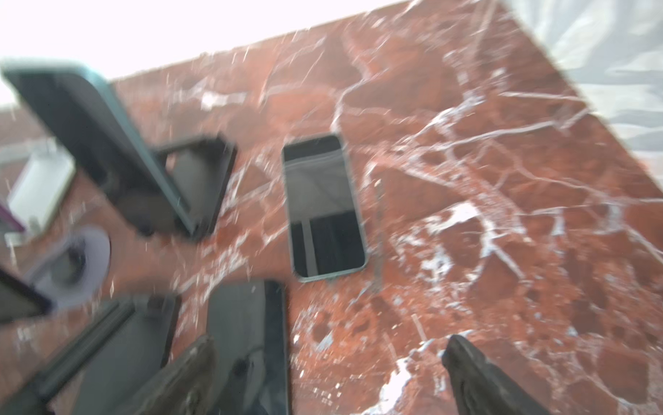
The surface at [535, 69] has a depth from the camera of 299 mm.
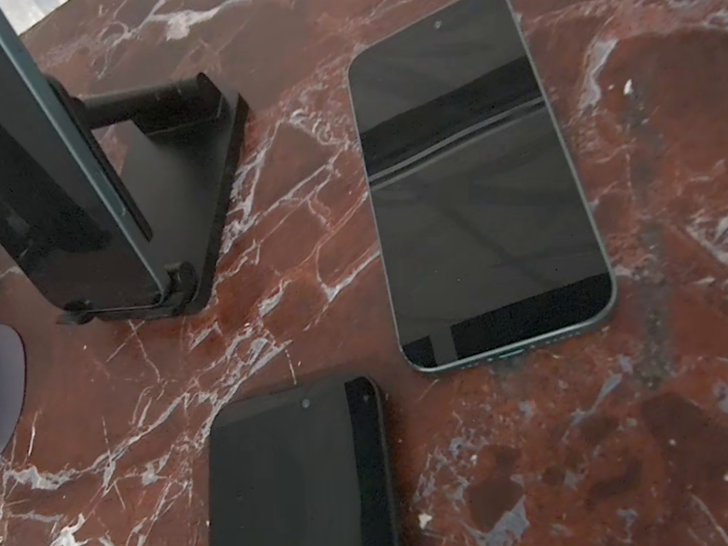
The surface at [372, 531] has a depth from the camera of 177 mm.
